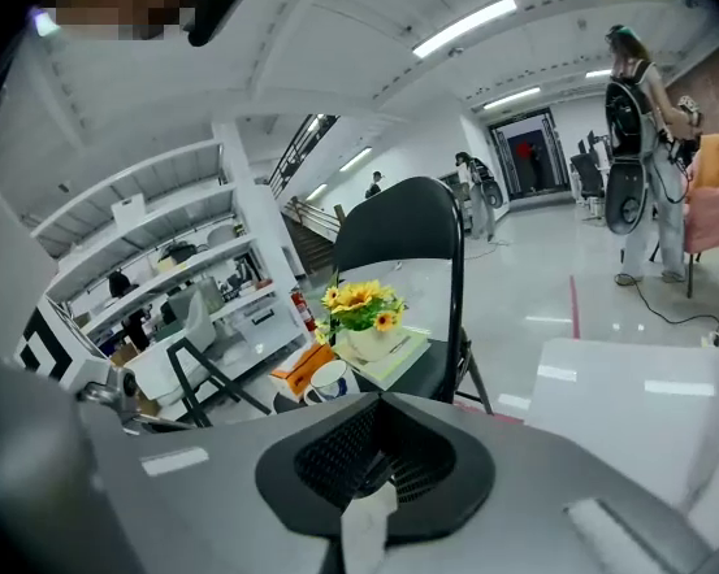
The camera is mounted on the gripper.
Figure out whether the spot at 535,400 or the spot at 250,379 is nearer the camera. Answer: The spot at 535,400 is closest.
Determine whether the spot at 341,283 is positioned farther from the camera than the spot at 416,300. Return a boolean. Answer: True
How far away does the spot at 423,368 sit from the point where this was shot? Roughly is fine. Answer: About 0.4 meters from the camera.
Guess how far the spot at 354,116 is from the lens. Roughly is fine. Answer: The camera is 2.7 meters from the spot at 354,116.
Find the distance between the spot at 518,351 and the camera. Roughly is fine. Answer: That's 0.7 meters.
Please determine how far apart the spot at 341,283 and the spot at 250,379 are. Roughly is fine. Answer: Roughly 1.4 meters in a straight line.
